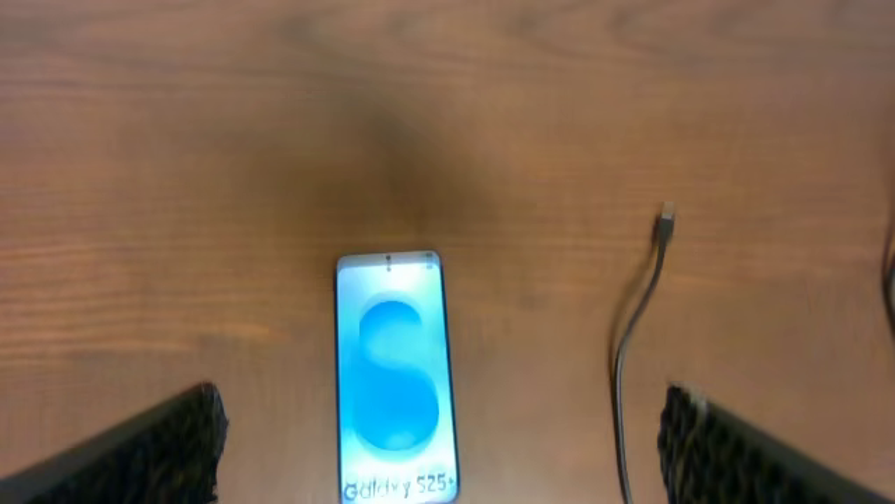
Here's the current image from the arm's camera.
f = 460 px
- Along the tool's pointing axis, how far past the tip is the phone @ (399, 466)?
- 12.4 cm
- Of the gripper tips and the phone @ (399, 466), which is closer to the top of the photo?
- the gripper tips
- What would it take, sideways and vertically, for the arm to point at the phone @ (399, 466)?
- 3.2 cm left, then 17.2 cm down
